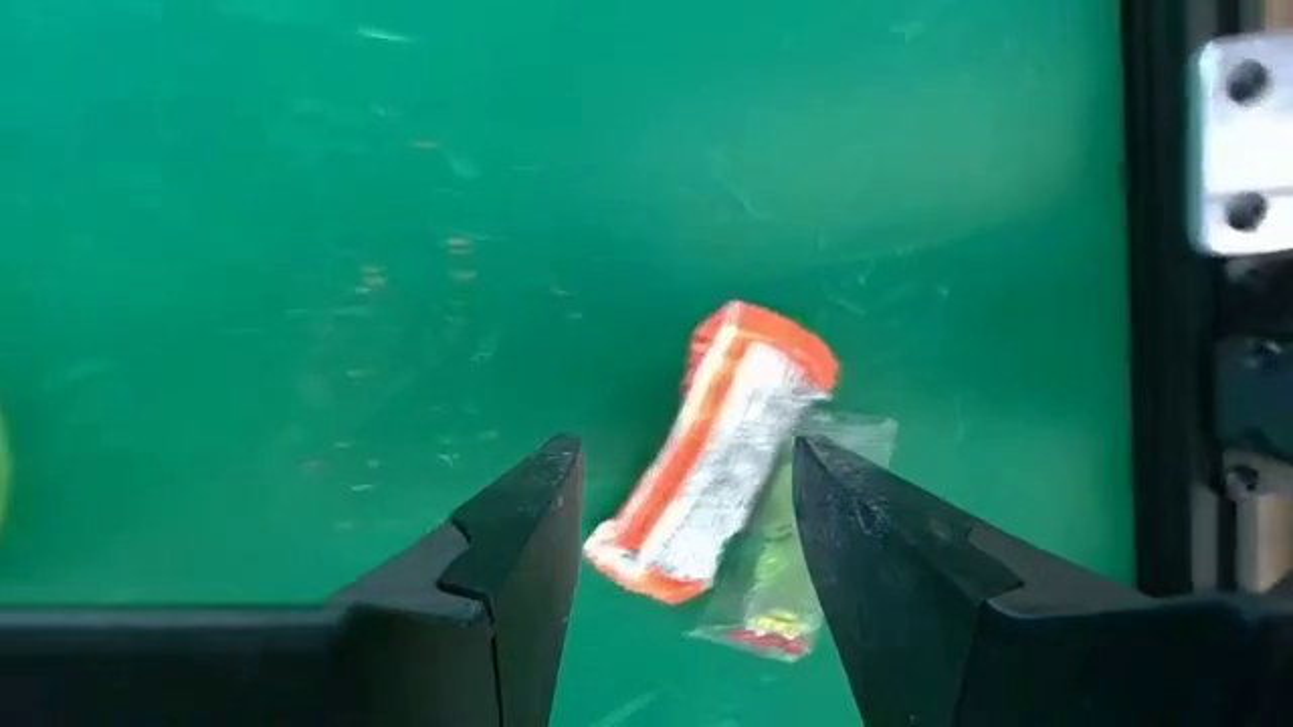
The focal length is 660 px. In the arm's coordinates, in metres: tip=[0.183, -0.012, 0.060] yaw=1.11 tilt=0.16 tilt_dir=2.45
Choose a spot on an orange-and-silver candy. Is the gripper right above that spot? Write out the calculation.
Orange-and-silver candy: pixel (712, 449)
Spot straight below the gripper: (672, 375)
Gap right in the image ≈ 0.009 m
Gap up in the image ≈ -0.014 m
Image right, in the arm's axes = (cos(yaw), sin(yaw)) = (cos(1.11), sin(1.11)) = (0.445, 0.896)
Image up, in the arm's axes = (-sin(yaw), cos(yaw)) = (-0.896, 0.445)
Move = gap right × image right + gap up × image up = 0.009 × (0.445, 0.896) + (-0.014) × (-0.896, 0.445) = (0.017, 0.002) m
New position = tip + move = (0.183, -0.012) + (0.017, 0.002) = (0.200, -0.010) m
Length of the move = √(0.017² + 0.002²) = 0.017 m
Lined up (within 0.02 m)? 0.017 < 0.02, so yes
